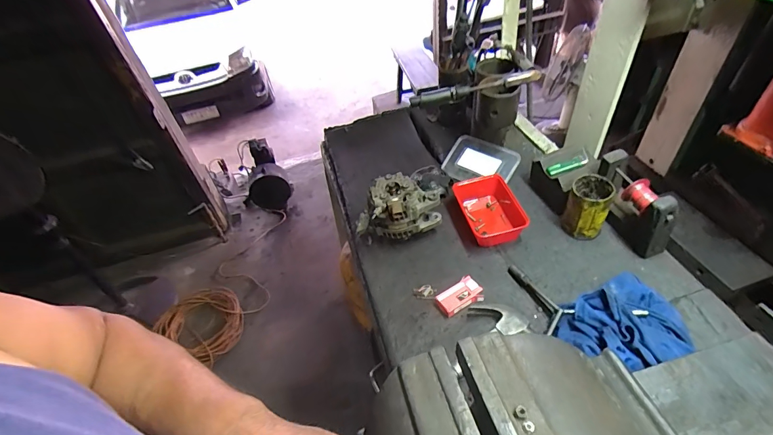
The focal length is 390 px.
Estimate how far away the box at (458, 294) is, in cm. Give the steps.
Edge pixels: (440, 310), (478, 284)
True size ~ 8.7 cm
Size in the image = sqrt((478 - 440)**2 + (310 - 284)**2) = 46 px
Depth = focal length * true size / size in the image = 390 * 8.7 / 46 = 73.8 cm
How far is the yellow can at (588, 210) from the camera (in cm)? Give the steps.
Edge pixels: (599, 175), (574, 238)
True size ~ 13.8 cm
Size in the image = sqrt((599 - 574)**2 + (238 - 175)**2) = 68 px
Depth = focal length * true size / size in the image = 390 * 13.8 / 68 = 79.1 cm
